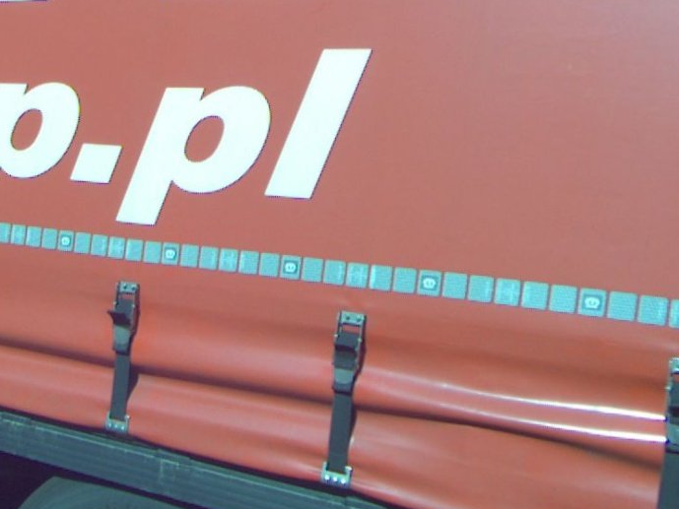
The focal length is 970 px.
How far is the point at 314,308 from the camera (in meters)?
2.68

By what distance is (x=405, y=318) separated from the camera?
2550mm

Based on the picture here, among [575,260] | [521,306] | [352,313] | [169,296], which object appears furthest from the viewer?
[169,296]

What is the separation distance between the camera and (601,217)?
8.04ft

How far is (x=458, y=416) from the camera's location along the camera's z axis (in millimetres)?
2711

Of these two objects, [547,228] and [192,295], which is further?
[192,295]

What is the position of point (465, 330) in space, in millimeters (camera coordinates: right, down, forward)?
(306, 186, 2531)

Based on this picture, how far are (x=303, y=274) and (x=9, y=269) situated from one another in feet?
4.11

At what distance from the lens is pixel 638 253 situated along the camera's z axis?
8.05 feet

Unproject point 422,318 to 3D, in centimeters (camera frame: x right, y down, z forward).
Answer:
(20, 15, 249)

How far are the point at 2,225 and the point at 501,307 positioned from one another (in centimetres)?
127

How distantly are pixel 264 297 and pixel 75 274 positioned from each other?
2.11 feet

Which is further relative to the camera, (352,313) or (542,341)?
(352,313)

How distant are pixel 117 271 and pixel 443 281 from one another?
0.97 meters

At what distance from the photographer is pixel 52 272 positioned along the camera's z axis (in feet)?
9.54

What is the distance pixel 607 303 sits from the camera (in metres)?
2.45

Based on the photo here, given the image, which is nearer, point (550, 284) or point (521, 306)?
point (521, 306)

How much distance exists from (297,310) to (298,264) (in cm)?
52

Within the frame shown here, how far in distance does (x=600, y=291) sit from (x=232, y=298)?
0.95m

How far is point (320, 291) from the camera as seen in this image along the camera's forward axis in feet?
7.55

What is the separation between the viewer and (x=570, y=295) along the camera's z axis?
2.48m

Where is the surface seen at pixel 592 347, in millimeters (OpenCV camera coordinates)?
(577, 212, 2417)

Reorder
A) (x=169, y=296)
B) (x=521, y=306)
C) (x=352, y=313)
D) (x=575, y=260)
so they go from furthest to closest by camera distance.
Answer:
(x=169, y=296) → (x=352, y=313) → (x=575, y=260) → (x=521, y=306)
